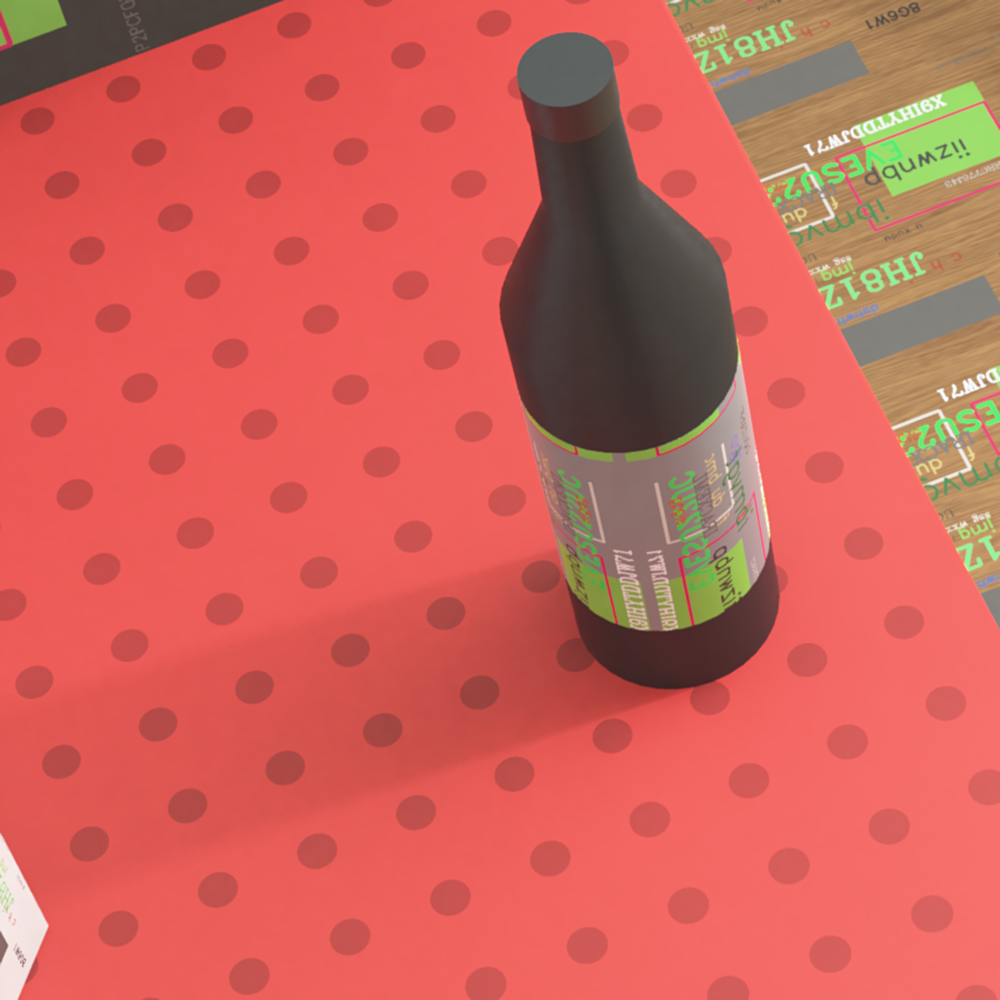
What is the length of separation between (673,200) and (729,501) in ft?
0.779

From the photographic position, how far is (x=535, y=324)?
126.3 centimetres

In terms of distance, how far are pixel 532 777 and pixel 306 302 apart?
0.243 meters

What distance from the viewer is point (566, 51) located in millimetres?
1194

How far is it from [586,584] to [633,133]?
26.1cm

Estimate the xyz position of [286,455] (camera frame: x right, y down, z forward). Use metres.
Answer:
(-0.082, -0.017, 1.500)

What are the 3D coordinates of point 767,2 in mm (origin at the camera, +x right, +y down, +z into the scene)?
(187, -347, 2717)

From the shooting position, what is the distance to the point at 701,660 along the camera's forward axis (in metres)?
1.400

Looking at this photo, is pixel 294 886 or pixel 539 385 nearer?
pixel 539 385

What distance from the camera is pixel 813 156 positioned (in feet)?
8.637

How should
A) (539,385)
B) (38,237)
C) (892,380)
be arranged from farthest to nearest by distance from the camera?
1. (892,380)
2. (38,237)
3. (539,385)

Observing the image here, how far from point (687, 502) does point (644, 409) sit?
5.9cm

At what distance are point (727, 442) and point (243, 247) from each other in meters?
0.317

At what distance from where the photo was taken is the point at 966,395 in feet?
8.208

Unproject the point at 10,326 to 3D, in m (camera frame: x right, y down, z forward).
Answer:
(-0.196, -0.069, 1.558)

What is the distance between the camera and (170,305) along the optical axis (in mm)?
1551

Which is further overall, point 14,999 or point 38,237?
point 38,237

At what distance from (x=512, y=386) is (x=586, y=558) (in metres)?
0.160

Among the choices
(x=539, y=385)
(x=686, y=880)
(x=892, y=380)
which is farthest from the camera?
(x=892, y=380)

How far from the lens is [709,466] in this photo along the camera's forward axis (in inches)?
51.72

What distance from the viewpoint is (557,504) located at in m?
1.343

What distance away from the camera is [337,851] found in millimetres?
1397
